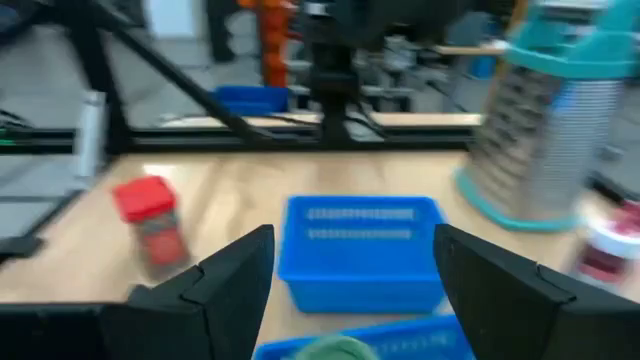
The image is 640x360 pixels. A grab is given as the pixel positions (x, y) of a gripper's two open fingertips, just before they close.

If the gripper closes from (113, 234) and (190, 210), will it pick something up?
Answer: Yes

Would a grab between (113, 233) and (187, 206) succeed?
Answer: Yes

